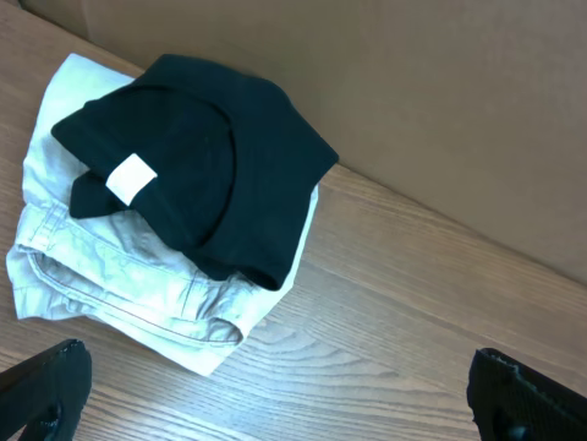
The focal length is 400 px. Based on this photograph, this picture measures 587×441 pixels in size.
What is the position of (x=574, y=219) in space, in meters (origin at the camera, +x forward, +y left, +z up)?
(0.537, -0.375, 0.001)

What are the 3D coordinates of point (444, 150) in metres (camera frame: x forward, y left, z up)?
(0.494, -0.186, 0.087)

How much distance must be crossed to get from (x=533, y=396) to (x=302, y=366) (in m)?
0.422

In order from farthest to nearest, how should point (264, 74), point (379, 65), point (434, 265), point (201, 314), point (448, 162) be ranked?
point (434, 265), point (448, 162), point (264, 74), point (379, 65), point (201, 314)

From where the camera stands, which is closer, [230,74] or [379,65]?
[230,74]

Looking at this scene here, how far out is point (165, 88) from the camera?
1.144ft

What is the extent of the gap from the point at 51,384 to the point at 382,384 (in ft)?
1.577

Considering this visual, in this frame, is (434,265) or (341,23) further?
(434,265)

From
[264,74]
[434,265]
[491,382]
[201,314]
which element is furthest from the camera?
[434,265]

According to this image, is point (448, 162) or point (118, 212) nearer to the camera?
point (118, 212)

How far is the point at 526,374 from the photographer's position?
78 millimetres

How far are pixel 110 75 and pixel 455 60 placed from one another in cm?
34.6

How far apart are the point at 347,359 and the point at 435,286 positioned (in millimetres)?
181

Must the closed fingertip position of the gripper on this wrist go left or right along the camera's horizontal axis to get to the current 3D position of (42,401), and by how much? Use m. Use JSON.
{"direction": "left", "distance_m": 0.045}

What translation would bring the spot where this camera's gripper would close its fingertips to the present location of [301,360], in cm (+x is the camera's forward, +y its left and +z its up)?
(37.7, -1.3, -13.3)

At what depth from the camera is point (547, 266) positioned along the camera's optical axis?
0.676 meters

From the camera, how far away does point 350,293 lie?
52.7 cm

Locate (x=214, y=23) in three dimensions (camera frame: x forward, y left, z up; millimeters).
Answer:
(435, 87, 217)

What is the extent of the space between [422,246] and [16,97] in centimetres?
57.2

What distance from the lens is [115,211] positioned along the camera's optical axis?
0.348 metres

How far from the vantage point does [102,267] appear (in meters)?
0.331

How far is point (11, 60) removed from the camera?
0.476m

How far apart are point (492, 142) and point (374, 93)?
146 millimetres

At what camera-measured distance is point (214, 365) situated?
410 millimetres

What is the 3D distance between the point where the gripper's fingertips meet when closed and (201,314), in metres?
0.280

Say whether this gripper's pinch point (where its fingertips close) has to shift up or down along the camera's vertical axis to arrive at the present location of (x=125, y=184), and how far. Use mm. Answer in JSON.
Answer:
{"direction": "up", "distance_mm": 62}

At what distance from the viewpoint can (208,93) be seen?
13.95 inches
